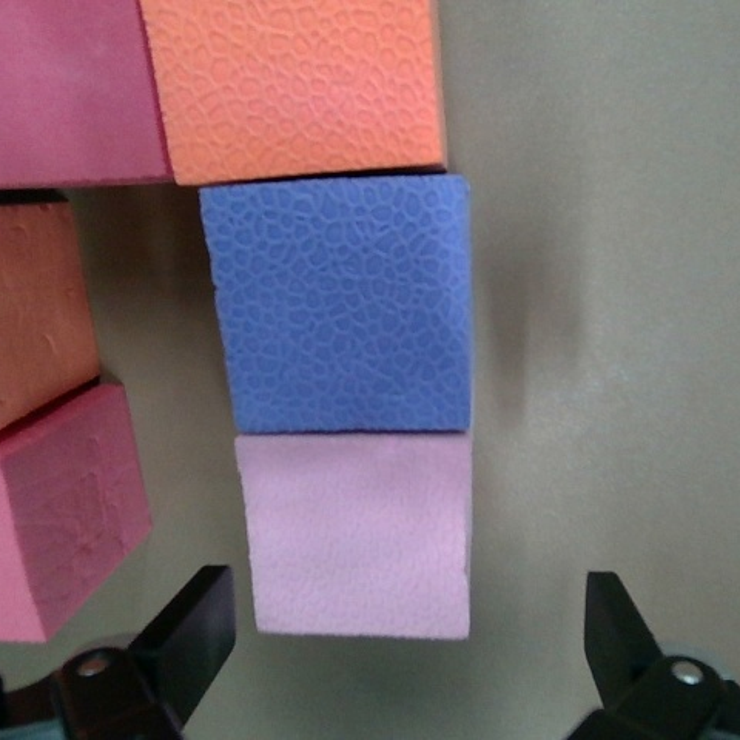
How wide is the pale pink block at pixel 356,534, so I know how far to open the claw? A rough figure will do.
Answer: Best guess: 6 cm.
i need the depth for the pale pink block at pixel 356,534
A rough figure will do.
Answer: Roughly 15 cm.
